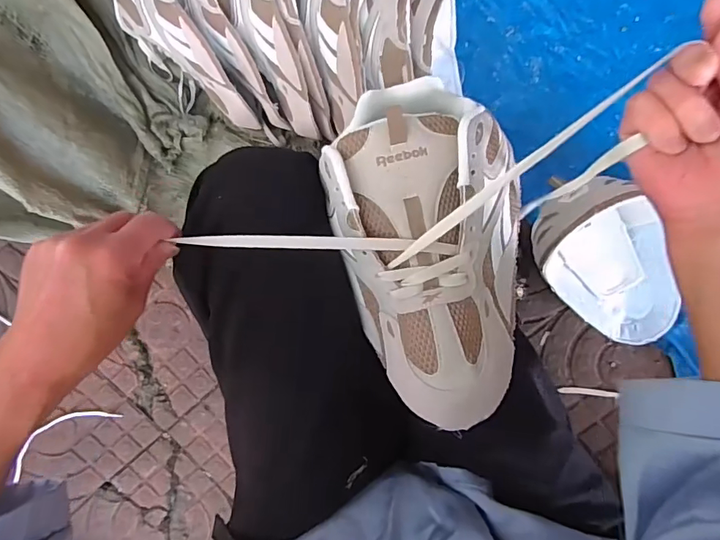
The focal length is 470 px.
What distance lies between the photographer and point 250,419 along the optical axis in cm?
35.8

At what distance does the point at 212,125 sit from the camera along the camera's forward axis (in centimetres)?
65.2

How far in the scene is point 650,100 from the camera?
0.264 meters

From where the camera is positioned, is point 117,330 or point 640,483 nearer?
point 117,330

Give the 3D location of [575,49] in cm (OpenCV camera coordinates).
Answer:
(29.3, -30.0, 66.5)

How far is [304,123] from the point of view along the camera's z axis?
23.91 inches

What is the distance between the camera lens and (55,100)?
0.577 meters

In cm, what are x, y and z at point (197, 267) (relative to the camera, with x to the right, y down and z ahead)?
(-11.7, -0.2, 33.2)

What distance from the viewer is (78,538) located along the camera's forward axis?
76.3 cm

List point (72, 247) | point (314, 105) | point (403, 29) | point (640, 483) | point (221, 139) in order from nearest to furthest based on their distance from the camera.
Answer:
point (72, 247) → point (640, 483) → point (403, 29) → point (314, 105) → point (221, 139)

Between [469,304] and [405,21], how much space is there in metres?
0.347

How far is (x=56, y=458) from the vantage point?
743 mm

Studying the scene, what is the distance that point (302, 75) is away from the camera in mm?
569

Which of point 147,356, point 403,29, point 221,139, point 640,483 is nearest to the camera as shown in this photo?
point 640,483

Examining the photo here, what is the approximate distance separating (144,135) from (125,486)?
0.569 m

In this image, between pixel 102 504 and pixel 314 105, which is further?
pixel 102 504

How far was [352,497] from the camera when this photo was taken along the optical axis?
38.1 cm

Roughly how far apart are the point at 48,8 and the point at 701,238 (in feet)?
2.293

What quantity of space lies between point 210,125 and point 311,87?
170 millimetres

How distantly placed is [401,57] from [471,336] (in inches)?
13.75

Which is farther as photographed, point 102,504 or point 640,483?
point 102,504

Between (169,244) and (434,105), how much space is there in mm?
218

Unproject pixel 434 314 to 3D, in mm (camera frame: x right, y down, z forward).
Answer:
(49, 30, 319)
